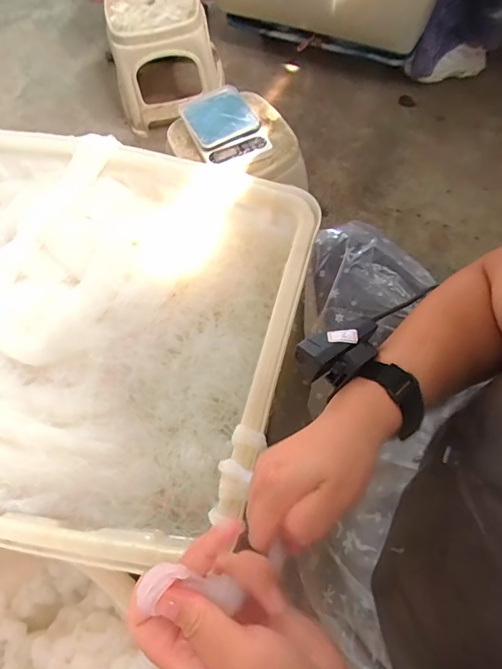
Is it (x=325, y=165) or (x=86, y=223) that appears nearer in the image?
(x=86, y=223)

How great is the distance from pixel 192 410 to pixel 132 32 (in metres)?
0.934

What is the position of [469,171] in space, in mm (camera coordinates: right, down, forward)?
(540, -402, 1040)

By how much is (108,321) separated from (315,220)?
0.316m

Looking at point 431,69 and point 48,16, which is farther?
point 48,16

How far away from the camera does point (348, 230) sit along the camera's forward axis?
53.5 centimetres

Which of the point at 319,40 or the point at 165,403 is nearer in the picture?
the point at 165,403

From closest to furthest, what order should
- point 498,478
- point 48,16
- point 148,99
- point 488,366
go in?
point 498,478
point 488,366
point 148,99
point 48,16

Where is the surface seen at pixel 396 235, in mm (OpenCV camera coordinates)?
(355, -242, 1033)

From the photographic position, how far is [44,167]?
26.23 inches

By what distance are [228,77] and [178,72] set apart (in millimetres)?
213

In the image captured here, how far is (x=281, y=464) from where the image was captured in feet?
0.963

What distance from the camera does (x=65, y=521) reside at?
496 millimetres

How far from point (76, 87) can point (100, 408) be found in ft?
3.793

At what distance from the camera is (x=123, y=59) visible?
1054mm

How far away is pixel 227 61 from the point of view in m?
1.300

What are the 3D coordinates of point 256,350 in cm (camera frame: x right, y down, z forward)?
(0.7, 2.1, 57.5)

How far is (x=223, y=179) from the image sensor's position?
604mm

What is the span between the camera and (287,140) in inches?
33.16

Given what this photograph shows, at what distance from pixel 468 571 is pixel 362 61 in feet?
4.038

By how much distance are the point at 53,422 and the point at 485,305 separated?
503 millimetres

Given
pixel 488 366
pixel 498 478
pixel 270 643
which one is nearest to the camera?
pixel 270 643

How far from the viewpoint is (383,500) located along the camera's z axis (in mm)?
427
